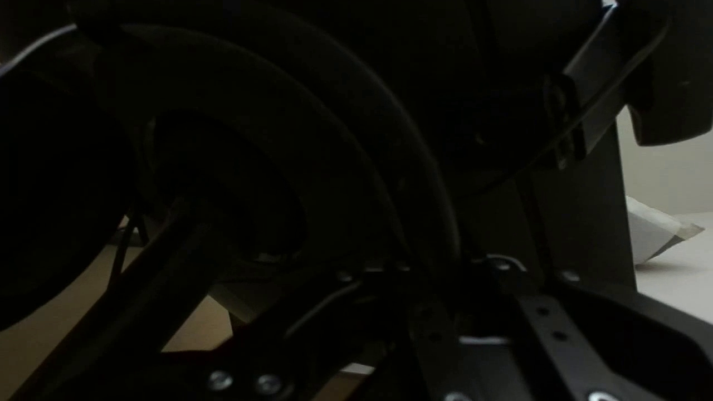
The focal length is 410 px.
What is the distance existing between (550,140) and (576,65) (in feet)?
0.096

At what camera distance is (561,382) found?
0.240 ft

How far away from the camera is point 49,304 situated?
45.6 centimetres

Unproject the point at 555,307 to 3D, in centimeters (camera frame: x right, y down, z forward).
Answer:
(4.8, 2.5, 9.8)

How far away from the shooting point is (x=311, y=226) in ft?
0.770

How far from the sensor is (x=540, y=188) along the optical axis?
219 mm

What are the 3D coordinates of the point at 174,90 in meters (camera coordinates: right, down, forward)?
(-0.091, -0.056, 0.204)

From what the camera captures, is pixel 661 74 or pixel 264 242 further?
pixel 264 242

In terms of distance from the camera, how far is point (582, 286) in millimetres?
115

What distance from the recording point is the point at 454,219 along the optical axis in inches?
5.61

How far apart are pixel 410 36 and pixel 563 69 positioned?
65mm

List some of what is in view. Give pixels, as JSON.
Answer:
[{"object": "headband", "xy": [409, 161]}]

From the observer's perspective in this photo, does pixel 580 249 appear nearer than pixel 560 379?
No

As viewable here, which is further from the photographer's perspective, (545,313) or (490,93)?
(490,93)

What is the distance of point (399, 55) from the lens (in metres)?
0.187

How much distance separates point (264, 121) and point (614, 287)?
0.504 ft

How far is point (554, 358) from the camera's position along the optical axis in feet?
0.260

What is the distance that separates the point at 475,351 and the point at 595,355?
23 mm
